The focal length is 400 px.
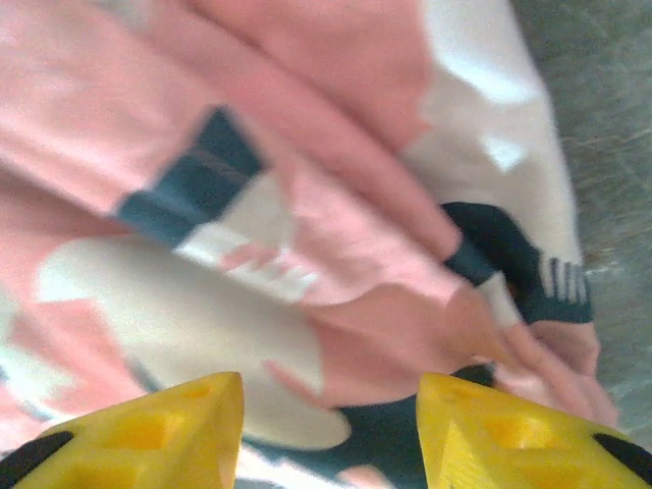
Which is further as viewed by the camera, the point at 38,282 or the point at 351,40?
the point at 38,282

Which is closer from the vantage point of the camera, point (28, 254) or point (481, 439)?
point (481, 439)

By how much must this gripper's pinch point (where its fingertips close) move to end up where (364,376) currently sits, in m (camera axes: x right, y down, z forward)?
(0.008, -0.002, 0.003)

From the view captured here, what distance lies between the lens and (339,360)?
0.315ft

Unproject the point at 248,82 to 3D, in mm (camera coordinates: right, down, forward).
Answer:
(-15, -29, 73)

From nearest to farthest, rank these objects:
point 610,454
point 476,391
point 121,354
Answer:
point 610,454 → point 476,391 → point 121,354

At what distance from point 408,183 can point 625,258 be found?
0.169 feet

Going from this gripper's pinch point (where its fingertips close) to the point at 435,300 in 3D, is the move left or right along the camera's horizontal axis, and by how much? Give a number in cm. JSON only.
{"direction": "right", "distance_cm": 2.2}

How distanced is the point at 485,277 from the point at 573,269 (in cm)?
2.3

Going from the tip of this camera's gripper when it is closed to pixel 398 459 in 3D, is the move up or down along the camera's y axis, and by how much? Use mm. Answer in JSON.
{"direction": "down", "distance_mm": 21}

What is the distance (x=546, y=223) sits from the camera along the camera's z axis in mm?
83

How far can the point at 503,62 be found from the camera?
0.074 metres

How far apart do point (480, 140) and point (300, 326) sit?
2.24 inches

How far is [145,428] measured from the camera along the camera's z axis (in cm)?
7.1

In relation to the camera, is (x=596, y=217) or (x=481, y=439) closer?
(x=481, y=439)

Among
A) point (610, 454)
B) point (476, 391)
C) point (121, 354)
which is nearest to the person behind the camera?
point (610, 454)

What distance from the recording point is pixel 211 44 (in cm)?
7.2

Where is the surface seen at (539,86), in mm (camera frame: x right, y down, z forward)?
(40, -30, 76)

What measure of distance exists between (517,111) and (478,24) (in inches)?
0.69

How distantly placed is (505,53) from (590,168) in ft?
0.097

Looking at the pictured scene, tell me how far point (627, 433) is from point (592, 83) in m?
0.092

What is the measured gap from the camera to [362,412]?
10.1cm

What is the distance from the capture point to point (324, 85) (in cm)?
7.6

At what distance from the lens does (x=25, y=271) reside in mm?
95

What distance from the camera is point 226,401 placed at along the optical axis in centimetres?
8.0

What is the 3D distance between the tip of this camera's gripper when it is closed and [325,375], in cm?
0.5

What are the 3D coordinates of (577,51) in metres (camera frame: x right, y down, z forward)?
(0.046, -0.035, 0.073)
